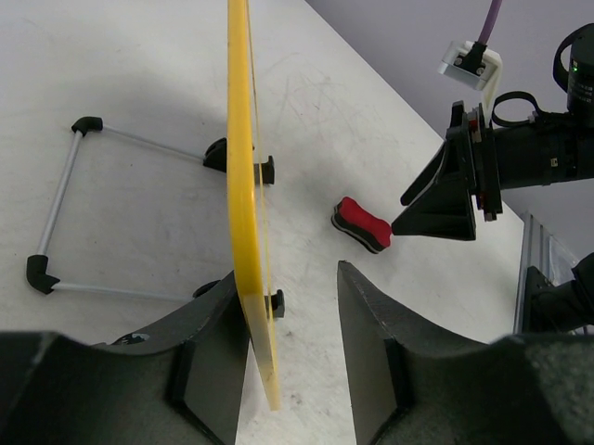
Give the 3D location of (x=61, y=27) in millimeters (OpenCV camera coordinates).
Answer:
(-229, -194, 347)

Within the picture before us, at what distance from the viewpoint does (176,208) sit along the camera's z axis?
0.305m

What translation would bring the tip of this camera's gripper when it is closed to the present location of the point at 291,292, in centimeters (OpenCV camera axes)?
(-0.5, 4.0, 17.2)

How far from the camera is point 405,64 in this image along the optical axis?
0.753m

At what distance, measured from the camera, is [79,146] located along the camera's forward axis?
28.7cm

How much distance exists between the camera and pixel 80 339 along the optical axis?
217mm

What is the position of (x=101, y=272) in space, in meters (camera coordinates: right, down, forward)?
(-0.134, 0.030, 0.245)

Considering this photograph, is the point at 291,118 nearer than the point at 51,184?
No

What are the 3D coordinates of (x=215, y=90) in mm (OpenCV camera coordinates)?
(-98, -161, 424)

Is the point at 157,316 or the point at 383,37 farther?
the point at 383,37

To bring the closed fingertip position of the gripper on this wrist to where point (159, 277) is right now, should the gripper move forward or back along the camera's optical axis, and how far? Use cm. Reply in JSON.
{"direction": "forward", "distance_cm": 11.5}

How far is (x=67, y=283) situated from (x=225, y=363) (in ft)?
0.602

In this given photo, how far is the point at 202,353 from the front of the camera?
7.6cm

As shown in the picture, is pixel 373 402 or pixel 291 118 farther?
pixel 291 118

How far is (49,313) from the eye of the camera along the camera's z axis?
0.707ft

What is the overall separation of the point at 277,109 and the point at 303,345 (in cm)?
30.7

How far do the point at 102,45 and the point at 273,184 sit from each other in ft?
0.725

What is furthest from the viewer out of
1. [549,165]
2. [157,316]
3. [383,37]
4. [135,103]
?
[383,37]

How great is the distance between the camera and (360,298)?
10.3 centimetres

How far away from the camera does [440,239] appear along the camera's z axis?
0.518 meters

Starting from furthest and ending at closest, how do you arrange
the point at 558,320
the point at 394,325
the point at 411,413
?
1. the point at 558,320
2. the point at 394,325
3. the point at 411,413

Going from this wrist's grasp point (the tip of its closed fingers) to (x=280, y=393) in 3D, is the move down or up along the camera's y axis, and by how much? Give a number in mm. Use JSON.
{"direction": "down", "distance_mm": 104}

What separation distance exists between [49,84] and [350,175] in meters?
0.333

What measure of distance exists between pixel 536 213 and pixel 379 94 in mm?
421

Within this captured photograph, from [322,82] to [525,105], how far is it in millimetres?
399

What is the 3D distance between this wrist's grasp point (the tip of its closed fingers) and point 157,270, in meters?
0.157

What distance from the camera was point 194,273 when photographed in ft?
0.921
